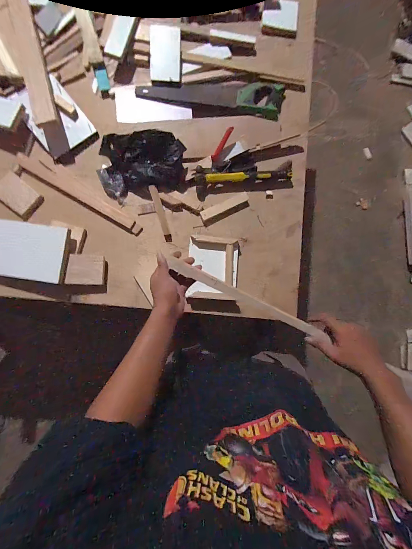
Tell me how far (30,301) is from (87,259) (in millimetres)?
187

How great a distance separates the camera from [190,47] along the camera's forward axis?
71.4 cm

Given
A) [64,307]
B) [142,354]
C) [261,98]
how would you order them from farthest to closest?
[261,98], [64,307], [142,354]

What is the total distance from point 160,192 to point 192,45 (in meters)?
0.444

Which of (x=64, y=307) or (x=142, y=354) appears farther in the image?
(x=64, y=307)

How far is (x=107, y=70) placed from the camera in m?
0.708

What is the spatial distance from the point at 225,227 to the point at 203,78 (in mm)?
438

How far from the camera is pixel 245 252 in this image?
72.9 centimetres

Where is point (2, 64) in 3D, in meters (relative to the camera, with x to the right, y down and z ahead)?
(-0.535, -0.555, 0.647)

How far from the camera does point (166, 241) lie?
0.706m

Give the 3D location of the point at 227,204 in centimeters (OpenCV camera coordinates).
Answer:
(6.3, -20.2, 70.7)

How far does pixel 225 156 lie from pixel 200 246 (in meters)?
0.262

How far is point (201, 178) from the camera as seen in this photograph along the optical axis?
699mm

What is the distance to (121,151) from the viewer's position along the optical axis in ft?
2.220

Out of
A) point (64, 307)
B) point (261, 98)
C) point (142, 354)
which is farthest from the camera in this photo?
point (261, 98)

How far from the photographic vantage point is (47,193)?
687 millimetres

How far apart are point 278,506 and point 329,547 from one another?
4.0 centimetres

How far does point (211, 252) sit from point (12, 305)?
1.796 feet

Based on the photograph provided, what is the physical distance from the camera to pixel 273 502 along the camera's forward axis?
0.210 meters

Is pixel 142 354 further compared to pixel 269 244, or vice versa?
pixel 269 244

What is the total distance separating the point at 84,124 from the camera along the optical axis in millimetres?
687

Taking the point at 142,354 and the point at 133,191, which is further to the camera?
the point at 133,191

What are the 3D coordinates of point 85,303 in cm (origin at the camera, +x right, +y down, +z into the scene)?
(-32.8, 7.8, 66.8)
